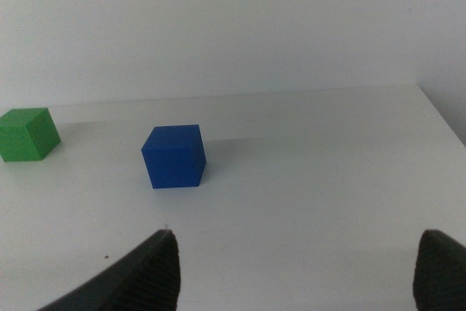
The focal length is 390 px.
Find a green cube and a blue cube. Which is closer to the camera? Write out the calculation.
Green cube: pixel (28, 135), depth ≈ 48.0 cm
Blue cube: pixel (173, 155), depth ≈ 40.4 cm
Depths: 40.4 < 48.0
Closer: blue cube
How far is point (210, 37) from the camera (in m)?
0.586
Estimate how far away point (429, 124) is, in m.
0.514
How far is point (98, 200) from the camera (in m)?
0.417
